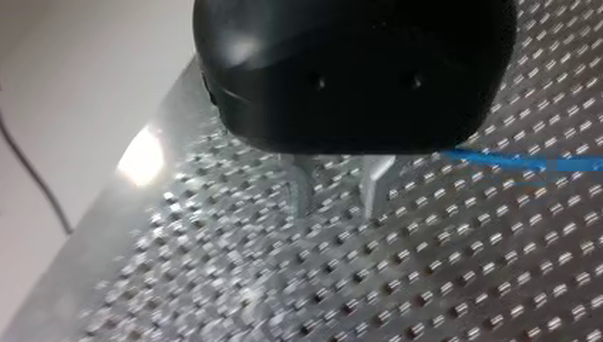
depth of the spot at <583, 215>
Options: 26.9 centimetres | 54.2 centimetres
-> 26.9 centimetres
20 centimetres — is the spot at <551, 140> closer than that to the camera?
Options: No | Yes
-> No
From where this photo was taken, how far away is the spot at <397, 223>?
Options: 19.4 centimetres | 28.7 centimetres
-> 28.7 centimetres
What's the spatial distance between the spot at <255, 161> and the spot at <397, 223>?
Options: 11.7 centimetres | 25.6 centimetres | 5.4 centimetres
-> 11.7 centimetres
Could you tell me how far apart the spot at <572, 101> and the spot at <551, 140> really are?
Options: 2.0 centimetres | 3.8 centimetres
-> 3.8 centimetres
